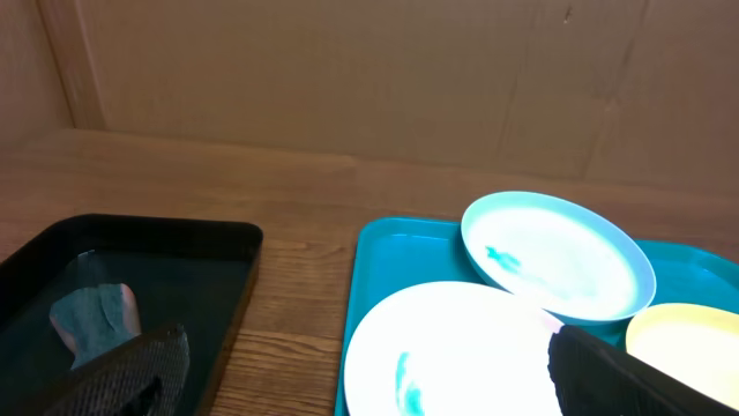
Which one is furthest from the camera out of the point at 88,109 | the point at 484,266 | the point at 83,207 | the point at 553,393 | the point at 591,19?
the point at 88,109

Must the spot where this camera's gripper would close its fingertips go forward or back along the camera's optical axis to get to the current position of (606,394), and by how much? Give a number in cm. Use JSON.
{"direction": "back", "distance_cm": 2.1}

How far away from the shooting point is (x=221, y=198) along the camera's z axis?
0.472 m

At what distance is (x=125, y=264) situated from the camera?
1.138ft

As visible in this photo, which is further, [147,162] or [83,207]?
[147,162]

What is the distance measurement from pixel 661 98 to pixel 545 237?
323 mm

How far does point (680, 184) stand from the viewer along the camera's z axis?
0.605 meters

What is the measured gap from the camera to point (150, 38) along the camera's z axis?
0.567 meters

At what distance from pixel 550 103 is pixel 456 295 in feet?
1.263

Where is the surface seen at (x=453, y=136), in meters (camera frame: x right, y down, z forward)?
(0.130, -0.115, 0.601)

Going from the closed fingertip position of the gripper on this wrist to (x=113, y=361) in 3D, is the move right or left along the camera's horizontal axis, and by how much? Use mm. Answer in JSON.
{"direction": "left", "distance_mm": 48}

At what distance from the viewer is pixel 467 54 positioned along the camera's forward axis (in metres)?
0.541

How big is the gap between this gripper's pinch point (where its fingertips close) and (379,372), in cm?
18.9

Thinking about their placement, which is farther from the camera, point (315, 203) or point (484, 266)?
point (315, 203)

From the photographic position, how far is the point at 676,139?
572mm

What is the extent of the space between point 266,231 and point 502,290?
0.831 ft

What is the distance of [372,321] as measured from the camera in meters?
0.291

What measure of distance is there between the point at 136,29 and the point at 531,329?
26.12 inches

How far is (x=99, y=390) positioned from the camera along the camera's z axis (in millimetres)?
65

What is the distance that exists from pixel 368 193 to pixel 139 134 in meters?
0.426

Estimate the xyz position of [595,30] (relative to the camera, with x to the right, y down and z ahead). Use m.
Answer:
(0.308, -0.246, 0.512)

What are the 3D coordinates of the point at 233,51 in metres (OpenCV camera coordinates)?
(-0.209, -0.239, 0.566)

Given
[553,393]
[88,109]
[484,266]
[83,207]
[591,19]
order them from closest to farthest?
1. [553,393]
2. [484,266]
3. [83,207]
4. [591,19]
5. [88,109]

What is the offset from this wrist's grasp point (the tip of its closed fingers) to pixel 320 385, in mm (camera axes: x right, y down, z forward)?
(-35, 89, 165)

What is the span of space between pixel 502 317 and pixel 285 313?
182 mm

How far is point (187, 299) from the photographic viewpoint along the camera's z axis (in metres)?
0.314

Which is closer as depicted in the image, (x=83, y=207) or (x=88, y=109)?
(x=83, y=207)
